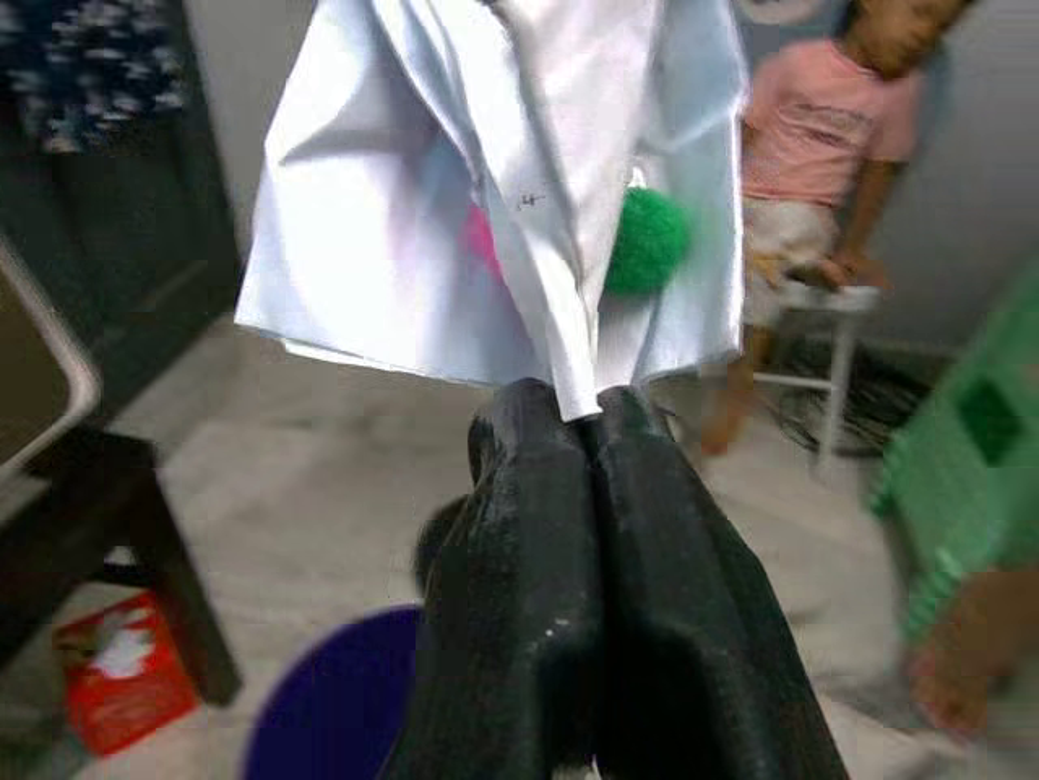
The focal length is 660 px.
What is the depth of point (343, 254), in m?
0.12
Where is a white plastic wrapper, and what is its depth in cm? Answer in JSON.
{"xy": [569, 117], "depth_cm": 10.0}
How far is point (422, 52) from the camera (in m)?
0.10
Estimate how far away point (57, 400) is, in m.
0.49
